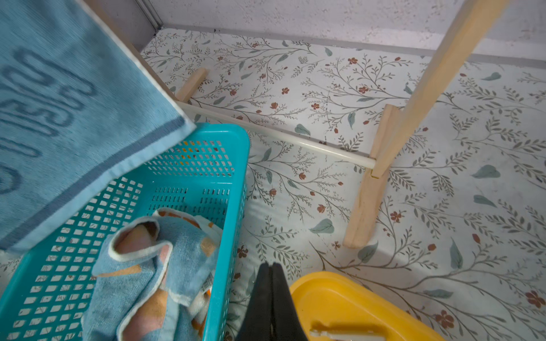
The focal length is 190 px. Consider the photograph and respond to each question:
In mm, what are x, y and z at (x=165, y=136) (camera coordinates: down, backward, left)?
(-36, -242, 134)

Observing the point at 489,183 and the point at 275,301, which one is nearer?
the point at 275,301

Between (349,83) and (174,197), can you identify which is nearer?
(174,197)

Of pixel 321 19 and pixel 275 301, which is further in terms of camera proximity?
pixel 321 19

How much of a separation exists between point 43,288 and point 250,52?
0.524 m

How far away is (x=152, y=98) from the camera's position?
0.742 ft

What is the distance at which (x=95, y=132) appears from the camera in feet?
0.716

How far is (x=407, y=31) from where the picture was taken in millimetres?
385

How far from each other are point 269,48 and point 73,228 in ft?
1.590

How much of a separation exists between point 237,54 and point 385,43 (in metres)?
0.340

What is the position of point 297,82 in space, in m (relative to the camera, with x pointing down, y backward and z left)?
(-0.164, -0.396, -0.054)

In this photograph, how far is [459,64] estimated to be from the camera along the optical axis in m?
0.119

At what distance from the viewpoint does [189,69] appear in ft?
1.624

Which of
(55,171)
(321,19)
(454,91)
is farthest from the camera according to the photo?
(321,19)

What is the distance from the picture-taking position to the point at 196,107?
39.5 cm

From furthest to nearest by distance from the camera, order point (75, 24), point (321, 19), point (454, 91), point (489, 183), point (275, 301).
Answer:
point (321, 19) → point (454, 91) → point (489, 183) → point (75, 24) → point (275, 301)

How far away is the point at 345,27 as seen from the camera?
430mm

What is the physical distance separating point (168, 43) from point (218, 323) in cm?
67.8

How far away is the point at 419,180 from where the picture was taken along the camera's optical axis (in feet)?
0.883

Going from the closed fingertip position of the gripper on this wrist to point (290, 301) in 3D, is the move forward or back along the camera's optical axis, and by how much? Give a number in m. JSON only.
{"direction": "back", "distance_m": 0.026}

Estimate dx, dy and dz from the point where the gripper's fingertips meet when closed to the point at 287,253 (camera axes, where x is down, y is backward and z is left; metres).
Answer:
(0.062, -0.171, -0.023)

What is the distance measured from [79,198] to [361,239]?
35.8 cm

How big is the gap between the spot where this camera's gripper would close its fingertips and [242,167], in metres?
0.135

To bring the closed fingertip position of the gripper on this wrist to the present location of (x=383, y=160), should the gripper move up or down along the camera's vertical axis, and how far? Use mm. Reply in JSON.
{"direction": "up", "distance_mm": 58}

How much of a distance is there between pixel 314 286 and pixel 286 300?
0.197 metres

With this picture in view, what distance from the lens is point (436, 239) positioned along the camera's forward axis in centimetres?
23.7

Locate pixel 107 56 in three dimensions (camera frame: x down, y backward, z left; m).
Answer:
(-0.106, -0.196, 0.168)
